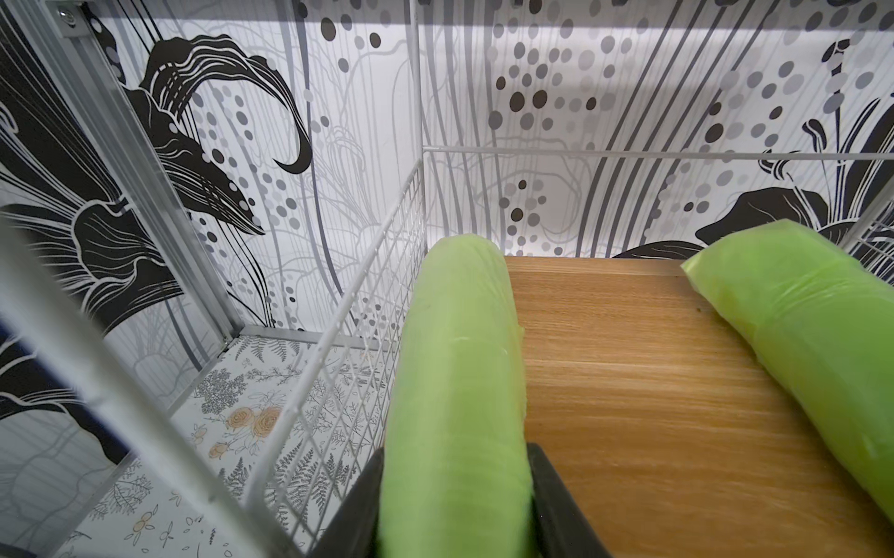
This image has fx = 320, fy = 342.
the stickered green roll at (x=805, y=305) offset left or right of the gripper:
152 millimeters right.
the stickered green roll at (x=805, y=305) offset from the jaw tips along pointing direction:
54 millimeters.
